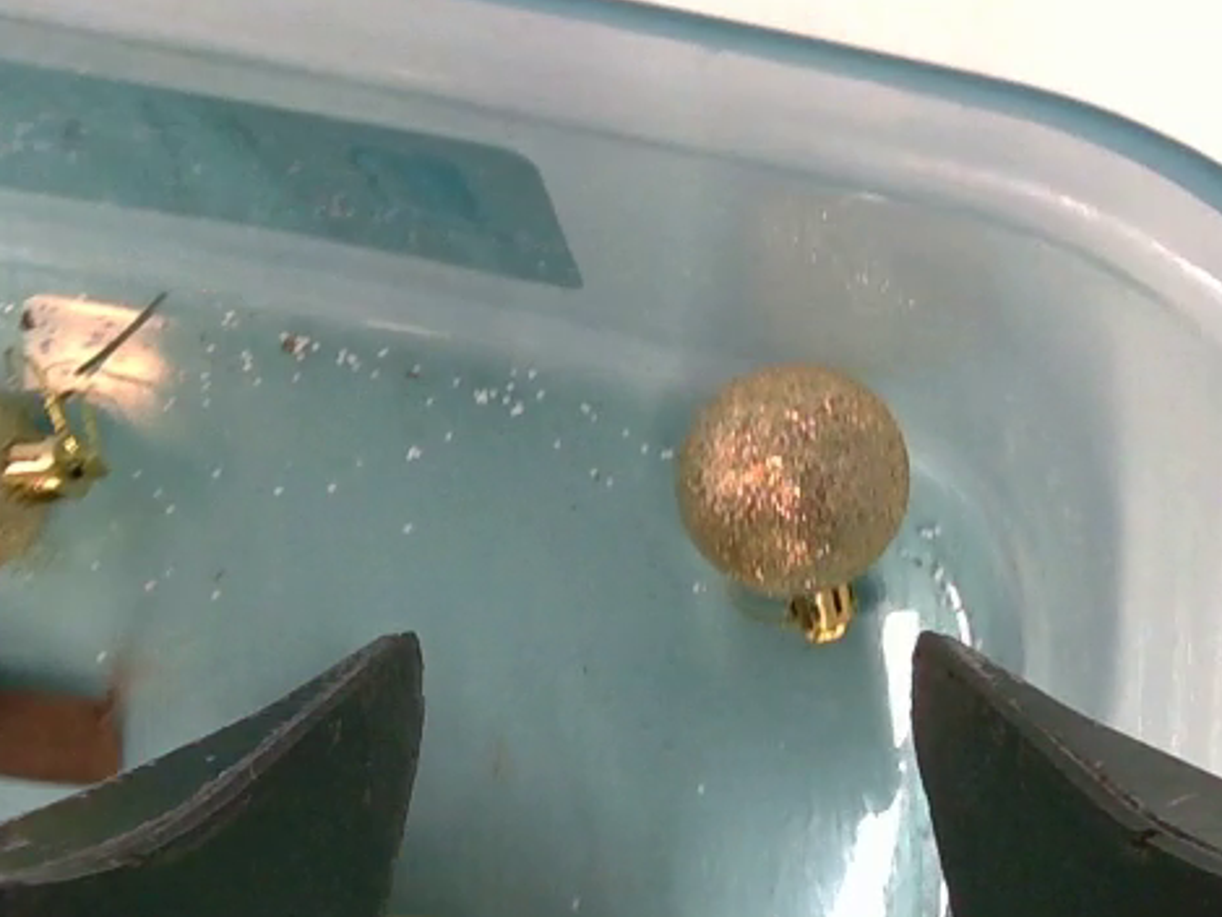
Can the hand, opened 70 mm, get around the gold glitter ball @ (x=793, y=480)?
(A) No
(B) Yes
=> B
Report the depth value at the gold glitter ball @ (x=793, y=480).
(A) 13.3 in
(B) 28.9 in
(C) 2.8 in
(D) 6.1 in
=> D
